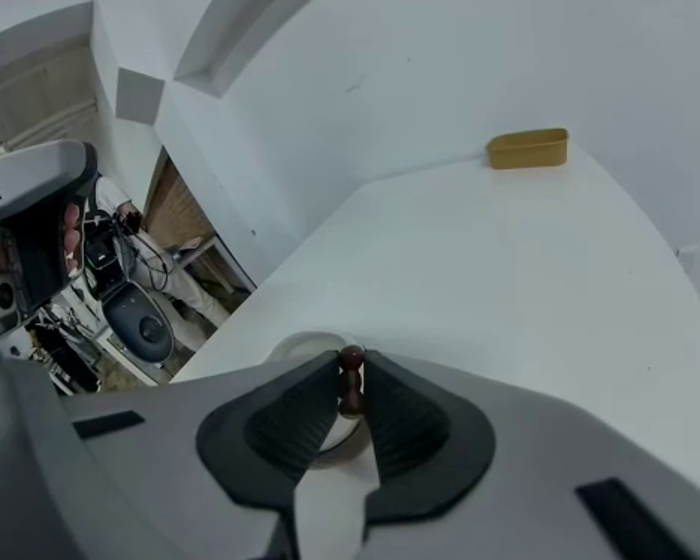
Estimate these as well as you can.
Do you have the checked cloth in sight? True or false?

false

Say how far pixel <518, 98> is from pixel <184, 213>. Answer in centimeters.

around 253.9 cm

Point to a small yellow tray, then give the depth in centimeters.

<528, 148>, 31.5 cm

